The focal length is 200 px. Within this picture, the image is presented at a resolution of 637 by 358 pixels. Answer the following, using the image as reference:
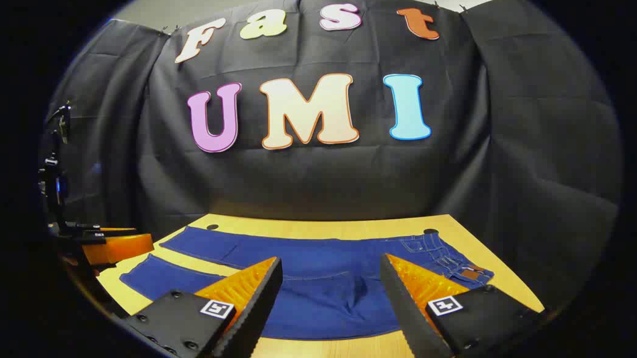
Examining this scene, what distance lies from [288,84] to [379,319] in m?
0.897

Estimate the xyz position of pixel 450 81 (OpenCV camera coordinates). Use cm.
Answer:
(60.7, -51.2, 65.6)

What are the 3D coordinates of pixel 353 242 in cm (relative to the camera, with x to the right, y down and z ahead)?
(10.2, 21.5, 56.0)

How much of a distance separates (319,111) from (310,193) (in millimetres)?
371

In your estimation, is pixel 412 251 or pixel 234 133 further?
pixel 234 133

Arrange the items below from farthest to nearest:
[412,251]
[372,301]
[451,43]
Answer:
[451,43]
[412,251]
[372,301]

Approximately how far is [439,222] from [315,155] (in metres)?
0.570

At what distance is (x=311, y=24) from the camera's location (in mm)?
667

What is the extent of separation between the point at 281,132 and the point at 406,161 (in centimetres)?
52.0

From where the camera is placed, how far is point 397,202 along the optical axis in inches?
30.82

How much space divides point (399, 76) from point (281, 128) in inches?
22.11

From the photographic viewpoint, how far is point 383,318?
26.0cm

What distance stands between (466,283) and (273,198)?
0.756 metres

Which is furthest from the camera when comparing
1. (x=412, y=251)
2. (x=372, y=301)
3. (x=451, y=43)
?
(x=451, y=43)

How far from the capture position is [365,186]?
778mm

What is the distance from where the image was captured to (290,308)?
0.310 m

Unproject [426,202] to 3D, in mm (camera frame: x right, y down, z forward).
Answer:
(477, 121, 777)

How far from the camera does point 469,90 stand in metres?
0.648

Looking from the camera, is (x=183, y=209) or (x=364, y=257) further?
(x=183, y=209)

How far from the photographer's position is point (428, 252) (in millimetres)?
436

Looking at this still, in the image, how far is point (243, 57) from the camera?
0.697 m

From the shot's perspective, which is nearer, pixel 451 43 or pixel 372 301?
pixel 372 301

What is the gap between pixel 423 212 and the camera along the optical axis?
2.586 feet
